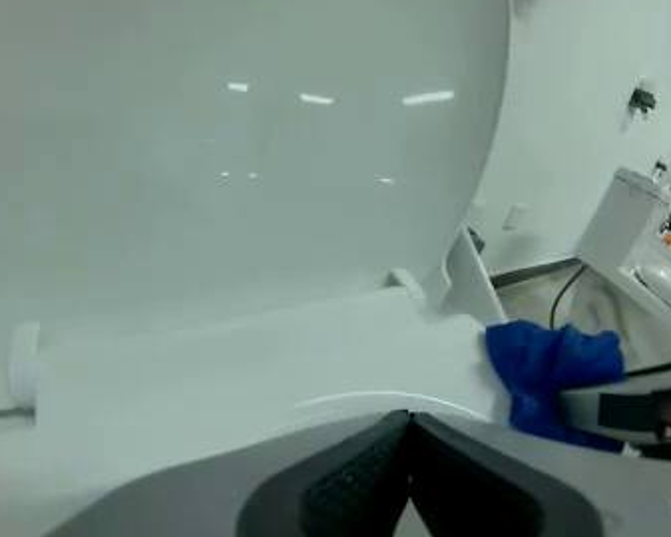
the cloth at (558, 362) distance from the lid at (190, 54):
26.2 cm
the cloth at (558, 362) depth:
14.4 cm
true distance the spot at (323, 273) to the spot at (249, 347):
6.9 cm
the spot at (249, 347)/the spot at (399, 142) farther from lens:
the spot at (399, 142)
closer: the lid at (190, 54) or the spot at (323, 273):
the lid at (190, 54)
